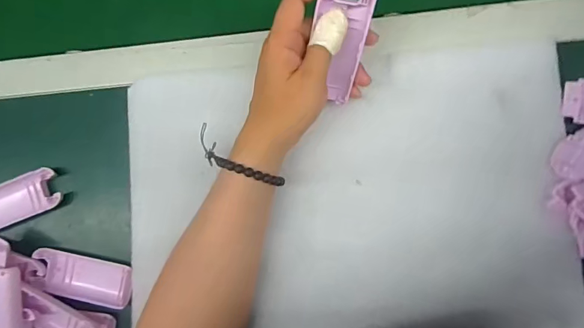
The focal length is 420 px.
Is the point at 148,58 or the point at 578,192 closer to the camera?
the point at 578,192

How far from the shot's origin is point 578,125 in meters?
0.391

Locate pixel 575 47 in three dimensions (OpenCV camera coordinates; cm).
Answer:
(24.7, -10.2, 39.6)

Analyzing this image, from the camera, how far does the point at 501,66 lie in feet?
1.276

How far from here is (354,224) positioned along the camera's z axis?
0.396m

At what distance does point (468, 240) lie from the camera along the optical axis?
0.386 m

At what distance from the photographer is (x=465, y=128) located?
15.24 inches

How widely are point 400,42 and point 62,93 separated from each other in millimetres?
349

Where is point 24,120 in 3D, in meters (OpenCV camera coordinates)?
(-0.298, -0.049, 0.440)

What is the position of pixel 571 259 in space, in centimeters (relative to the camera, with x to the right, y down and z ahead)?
(23.5, 8.2, 37.7)

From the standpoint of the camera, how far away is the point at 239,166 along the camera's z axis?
1.121 ft

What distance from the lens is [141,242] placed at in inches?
15.77

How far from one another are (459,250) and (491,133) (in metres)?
0.107

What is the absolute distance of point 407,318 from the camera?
1.273ft

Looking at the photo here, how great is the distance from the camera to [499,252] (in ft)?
1.248

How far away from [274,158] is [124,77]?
0.617 feet

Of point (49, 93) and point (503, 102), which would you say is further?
point (49, 93)

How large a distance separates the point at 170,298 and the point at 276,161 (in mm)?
146

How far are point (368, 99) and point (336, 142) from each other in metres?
0.049

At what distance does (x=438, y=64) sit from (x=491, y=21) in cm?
6.2
